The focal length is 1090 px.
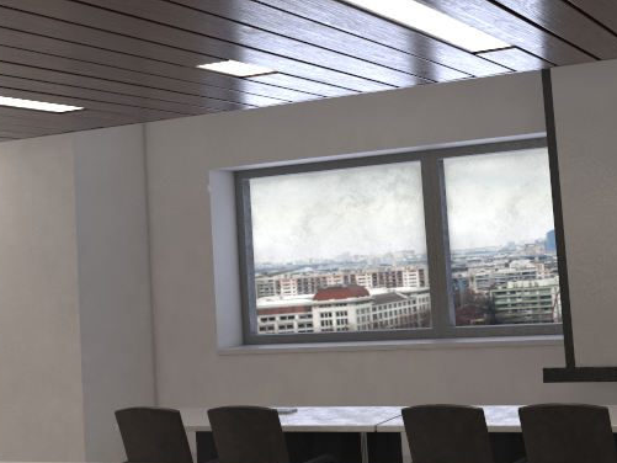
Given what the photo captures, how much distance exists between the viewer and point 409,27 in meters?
4.30

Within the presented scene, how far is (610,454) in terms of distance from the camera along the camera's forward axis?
4.39 metres

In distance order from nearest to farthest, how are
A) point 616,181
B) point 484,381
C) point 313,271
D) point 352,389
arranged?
1. point 616,181
2. point 484,381
3. point 352,389
4. point 313,271

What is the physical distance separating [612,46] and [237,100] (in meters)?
2.08

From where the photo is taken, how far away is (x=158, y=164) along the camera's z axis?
29.6 feet

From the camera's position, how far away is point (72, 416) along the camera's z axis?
8.31 m

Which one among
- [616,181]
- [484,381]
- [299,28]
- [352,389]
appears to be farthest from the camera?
[352,389]

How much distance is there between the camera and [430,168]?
325 inches

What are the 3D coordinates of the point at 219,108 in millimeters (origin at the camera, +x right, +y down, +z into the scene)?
(-504, -700, 6250)

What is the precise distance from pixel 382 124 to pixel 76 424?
3.12 meters

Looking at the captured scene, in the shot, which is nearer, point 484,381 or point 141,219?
point 484,381

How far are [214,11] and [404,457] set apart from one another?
4.91m

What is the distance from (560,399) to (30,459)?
396 centimetres

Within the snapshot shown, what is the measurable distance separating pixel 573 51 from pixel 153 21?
6.80ft

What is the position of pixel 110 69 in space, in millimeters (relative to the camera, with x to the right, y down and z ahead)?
(-865, -711, 4821)

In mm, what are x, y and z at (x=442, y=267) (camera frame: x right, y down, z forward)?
(1012, 273, 8222)

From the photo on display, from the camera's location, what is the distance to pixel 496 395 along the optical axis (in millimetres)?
7644

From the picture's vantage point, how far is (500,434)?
5.51 m

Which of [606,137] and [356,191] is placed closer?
[606,137]

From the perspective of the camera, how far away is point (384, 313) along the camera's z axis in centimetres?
852

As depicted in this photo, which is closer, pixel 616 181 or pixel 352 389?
pixel 616 181

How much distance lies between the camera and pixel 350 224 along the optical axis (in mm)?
8649

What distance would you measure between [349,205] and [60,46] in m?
4.60
